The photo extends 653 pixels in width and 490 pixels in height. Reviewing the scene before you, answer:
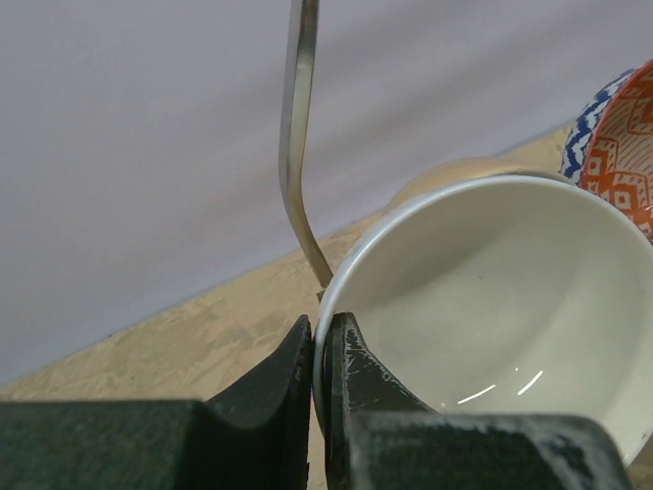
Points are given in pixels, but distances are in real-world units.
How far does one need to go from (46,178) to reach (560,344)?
411 millimetres

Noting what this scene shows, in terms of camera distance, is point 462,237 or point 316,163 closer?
point 462,237

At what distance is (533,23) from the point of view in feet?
1.38

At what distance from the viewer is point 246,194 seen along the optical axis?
0.44 m

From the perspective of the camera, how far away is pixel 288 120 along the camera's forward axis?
0.690 feet

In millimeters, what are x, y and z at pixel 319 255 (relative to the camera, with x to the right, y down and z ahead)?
(-3, 6, 252)

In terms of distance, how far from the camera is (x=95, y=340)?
1.549 feet

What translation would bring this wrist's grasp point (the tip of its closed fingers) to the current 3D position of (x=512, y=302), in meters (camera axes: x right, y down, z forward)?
(0.068, -0.005, 0.011)

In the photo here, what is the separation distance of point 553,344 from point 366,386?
0.343 ft

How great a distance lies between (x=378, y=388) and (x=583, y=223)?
3.61 inches

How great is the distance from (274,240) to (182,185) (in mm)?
106

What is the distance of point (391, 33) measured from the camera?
0.40 meters

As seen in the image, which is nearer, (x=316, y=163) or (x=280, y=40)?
(x=280, y=40)

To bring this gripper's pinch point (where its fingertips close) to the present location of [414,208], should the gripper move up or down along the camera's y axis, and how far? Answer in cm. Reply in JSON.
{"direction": "up", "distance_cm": 3.7}

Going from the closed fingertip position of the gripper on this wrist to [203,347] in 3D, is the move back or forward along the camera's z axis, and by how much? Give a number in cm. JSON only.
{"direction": "forward", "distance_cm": 23.4}

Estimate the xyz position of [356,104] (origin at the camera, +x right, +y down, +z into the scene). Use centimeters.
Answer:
(3.0, -13.5, 42.1)

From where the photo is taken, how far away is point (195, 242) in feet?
1.47

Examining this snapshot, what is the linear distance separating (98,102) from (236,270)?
196mm

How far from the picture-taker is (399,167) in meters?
0.46

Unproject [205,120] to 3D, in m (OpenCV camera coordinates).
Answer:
(-0.106, -0.109, 0.395)

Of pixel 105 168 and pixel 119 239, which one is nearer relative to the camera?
pixel 105 168

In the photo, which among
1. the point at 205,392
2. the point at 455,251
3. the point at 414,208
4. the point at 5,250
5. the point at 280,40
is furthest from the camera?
the point at 5,250

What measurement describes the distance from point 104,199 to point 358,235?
0.776ft

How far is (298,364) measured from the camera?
100 millimetres

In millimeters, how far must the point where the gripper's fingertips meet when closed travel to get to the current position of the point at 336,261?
265

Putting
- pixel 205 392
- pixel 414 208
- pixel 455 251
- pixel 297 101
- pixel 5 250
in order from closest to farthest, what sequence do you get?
1. pixel 414 208
2. pixel 455 251
3. pixel 297 101
4. pixel 205 392
5. pixel 5 250

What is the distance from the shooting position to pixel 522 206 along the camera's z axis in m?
0.14
